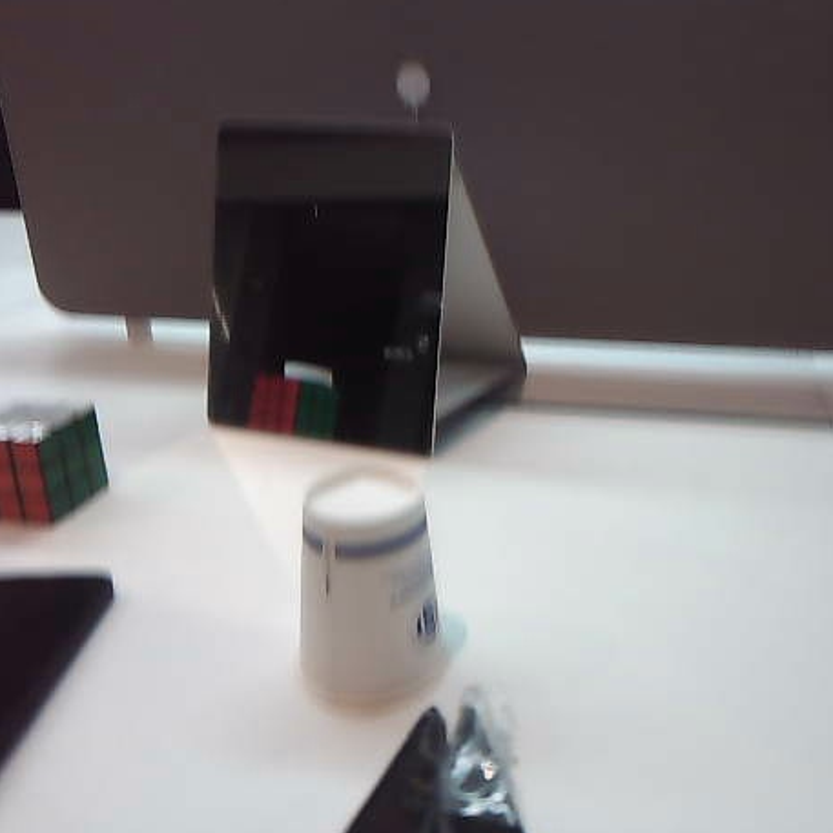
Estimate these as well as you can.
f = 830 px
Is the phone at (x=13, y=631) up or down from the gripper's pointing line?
down
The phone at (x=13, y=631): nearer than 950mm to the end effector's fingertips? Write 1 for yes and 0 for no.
1
